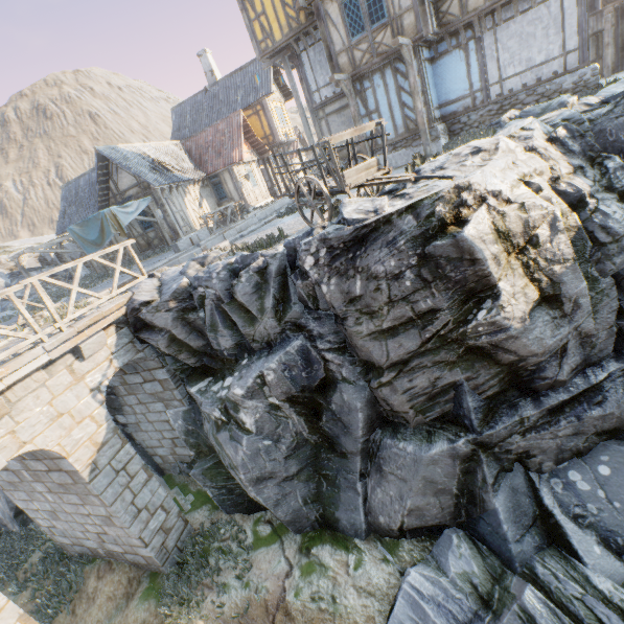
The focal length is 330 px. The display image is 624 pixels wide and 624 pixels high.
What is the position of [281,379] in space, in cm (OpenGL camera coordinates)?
(-64, -143, -697)

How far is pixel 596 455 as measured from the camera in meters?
6.91

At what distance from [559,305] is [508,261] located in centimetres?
146

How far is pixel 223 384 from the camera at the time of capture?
27.1ft

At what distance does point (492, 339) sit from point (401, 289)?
1913mm

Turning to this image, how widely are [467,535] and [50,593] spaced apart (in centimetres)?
1087

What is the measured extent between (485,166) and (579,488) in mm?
6645

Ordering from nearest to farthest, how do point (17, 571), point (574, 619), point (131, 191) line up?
1. point (574, 619)
2. point (17, 571)
3. point (131, 191)

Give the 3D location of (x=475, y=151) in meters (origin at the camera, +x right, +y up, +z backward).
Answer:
(2.93, 2.89, -6.13)

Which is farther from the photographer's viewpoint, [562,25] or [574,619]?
[562,25]

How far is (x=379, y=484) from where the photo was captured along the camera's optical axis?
7.16m

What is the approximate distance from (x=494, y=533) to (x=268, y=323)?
626 cm

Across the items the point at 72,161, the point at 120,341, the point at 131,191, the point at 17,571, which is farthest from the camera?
the point at 72,161

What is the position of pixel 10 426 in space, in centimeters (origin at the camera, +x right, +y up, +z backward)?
(-540, -207, -586)

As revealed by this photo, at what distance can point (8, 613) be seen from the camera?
536cm

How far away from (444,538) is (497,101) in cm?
1549

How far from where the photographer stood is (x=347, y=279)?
600 centimetres

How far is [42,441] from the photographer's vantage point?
6.25 meters

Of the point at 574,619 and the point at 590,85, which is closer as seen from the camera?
the point at 574,619

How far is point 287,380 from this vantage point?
6.99 metres

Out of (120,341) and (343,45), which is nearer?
(120,341)

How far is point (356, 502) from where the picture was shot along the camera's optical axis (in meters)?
7.47

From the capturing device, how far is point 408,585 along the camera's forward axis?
6.61 meters
